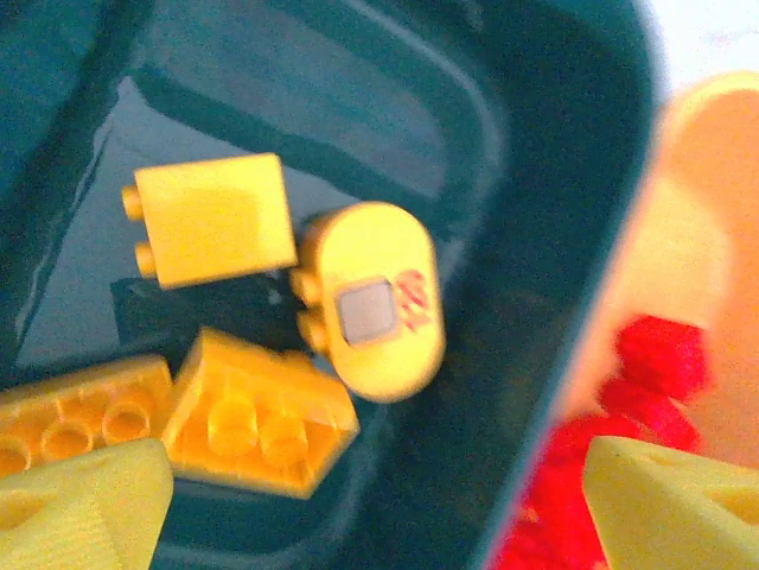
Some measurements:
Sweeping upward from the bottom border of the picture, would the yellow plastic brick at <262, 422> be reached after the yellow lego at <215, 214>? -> no
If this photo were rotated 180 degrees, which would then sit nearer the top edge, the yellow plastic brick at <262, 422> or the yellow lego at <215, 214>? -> the yellow plastic brick
